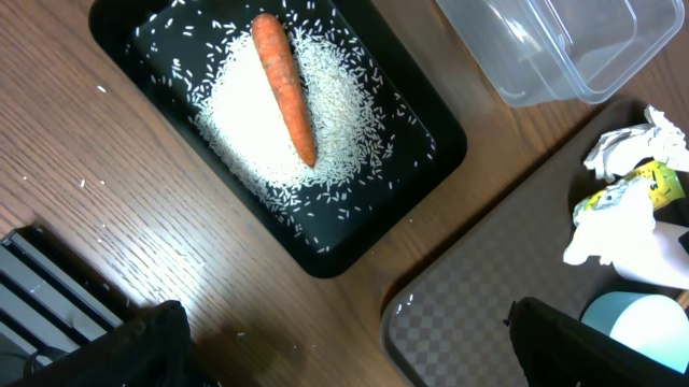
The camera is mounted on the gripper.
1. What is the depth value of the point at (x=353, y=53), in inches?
12.7 inches
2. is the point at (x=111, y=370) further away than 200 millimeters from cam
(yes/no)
No
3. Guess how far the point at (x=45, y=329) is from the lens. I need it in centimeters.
26.2 centimeters
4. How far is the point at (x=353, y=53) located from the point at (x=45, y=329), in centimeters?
33.6 centimeters
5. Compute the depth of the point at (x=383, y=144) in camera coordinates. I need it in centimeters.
33.4 centimeters
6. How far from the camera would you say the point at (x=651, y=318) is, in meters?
0.370 meters
